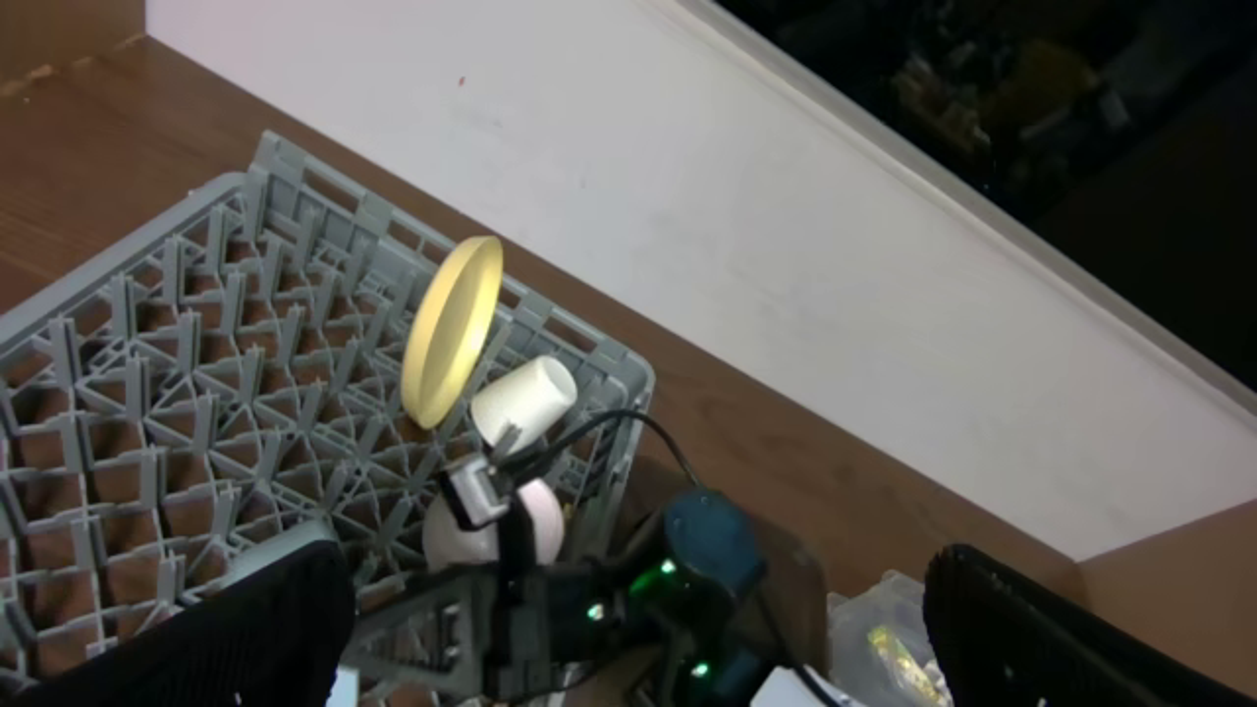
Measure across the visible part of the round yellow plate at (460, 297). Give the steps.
Real size ≈ 16.7 cm
Edges: (414, 418), (487, 235)
Size in the image = √((487 − 414)² + (418 − 235)²) = 197 px
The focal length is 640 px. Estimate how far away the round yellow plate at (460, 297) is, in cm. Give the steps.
Depth = focal length × real size ÷ size in the image = 640 × 16.7 ÷ 197 = 54.3 cm
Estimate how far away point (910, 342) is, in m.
0.861
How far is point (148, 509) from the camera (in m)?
0.469
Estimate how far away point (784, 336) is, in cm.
89.4
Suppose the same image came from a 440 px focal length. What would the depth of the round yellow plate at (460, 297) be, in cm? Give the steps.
Depth = focal length × real size ÷ size in the image = 440 × 16.7 ÷ 197 = 37.3 cm
